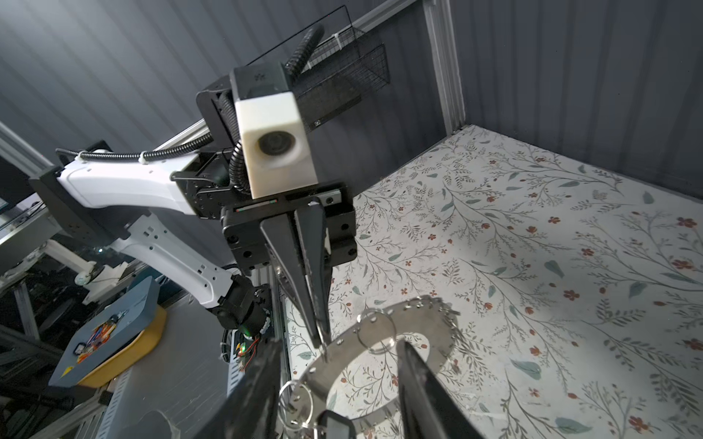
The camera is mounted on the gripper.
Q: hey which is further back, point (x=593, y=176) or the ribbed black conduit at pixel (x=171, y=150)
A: Point (x=593, y=176)
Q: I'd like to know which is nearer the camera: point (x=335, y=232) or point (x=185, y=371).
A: Point (x=335, y=232)
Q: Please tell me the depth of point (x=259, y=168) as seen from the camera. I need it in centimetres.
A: 14.4 centimetres
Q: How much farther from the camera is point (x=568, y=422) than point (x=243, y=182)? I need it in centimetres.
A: 4.8 centimetres
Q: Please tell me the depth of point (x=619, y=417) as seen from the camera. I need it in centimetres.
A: 27.1 centimetres
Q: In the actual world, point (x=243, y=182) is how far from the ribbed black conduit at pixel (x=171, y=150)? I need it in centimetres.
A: 15.3 centimetres
